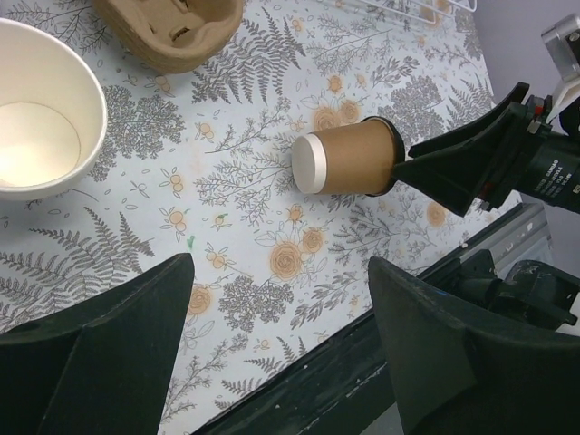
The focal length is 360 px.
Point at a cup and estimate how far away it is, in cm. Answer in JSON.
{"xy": [53, 106], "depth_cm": 25.0}
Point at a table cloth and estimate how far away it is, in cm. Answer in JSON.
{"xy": [192, 172], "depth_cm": 35.0}
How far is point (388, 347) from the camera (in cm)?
12.2
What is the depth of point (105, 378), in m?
0.08
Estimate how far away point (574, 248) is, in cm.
64.9
